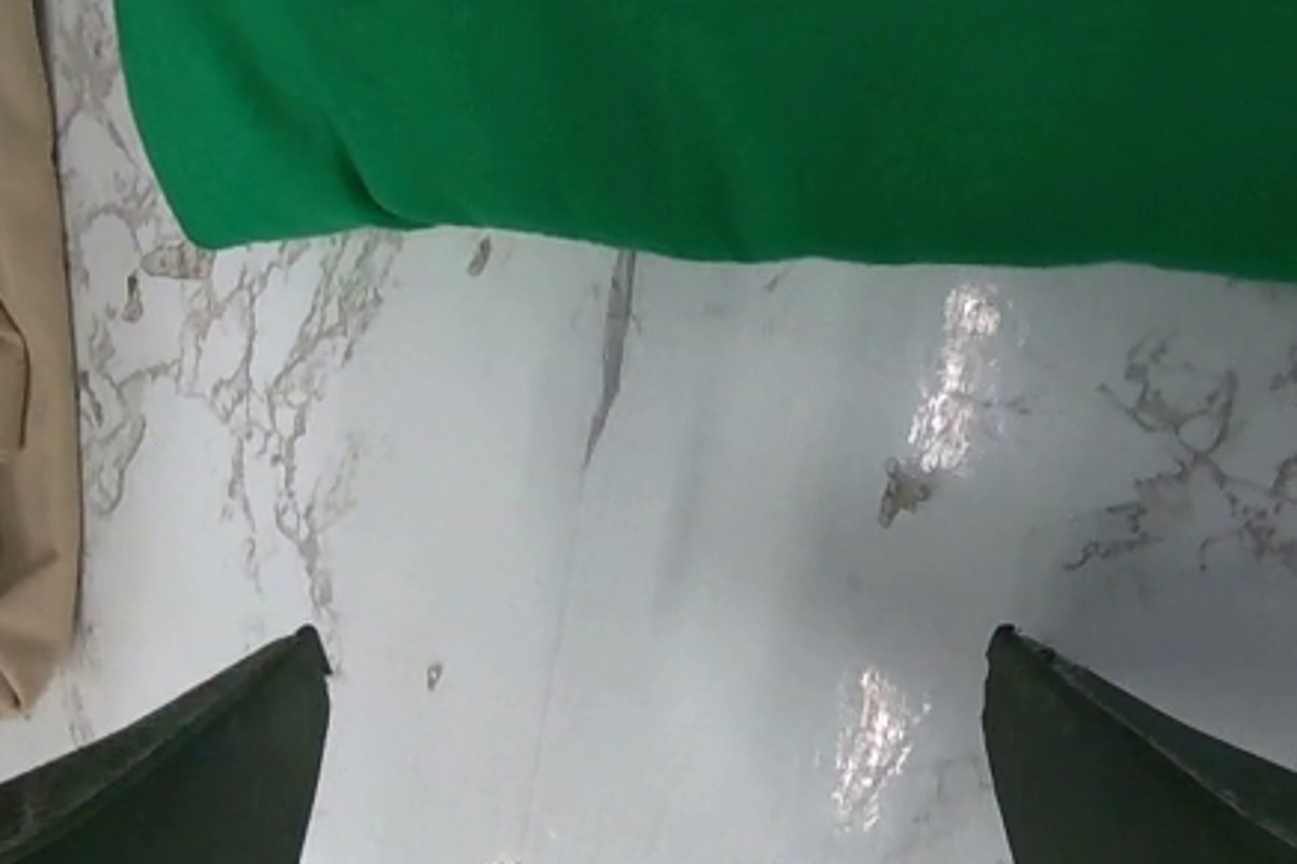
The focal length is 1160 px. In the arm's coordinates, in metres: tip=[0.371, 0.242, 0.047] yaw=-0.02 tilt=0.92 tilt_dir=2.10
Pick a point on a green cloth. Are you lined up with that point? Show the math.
Green cloth: pixel (1277, 34)
Spot straight below the gripper: (774, 619)
Offset right in the image ≈ 0.069 m
Offset up in the image ≈ 0.068 m
Image right, in the arm's axes = (cos(yaw), sin(yaw)) = (cos(-0.02), sin(-0.02)) = (1.000, -0.020)
Image up, in the arm's axes = (-sin(yaw), cos(yaw)) = (0.020, 1.000)
Move = offset right × image right + offset up × image up = 0.069 × (1.000, -0.020) + 0.068 × (0.020, 1.000) = (0.070, 0.067) m
Target = tip + move = (0.371, 0.242) + (0.070, 0.067) = (0.441, 0.309) m
Length of the move = √(0.070² + 0.067²) = 0.097 m
Lined up (within 0.02 m)? 0.097 ≥ 0.02, so no
